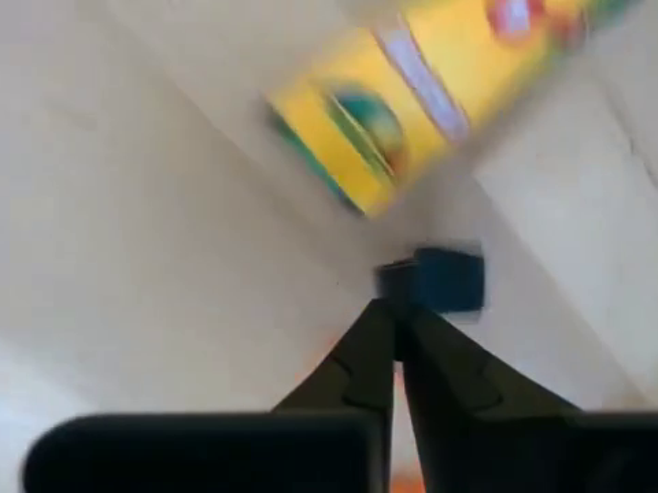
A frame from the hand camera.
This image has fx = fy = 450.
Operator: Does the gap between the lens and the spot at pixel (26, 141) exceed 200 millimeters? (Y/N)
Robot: N
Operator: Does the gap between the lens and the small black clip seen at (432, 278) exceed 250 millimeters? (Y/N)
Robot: N
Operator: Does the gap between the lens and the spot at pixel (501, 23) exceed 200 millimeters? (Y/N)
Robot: N
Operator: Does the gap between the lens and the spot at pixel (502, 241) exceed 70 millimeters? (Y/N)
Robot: Y
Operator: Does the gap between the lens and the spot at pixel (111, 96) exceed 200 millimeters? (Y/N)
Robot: N
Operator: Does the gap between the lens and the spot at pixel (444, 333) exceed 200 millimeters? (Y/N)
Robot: N
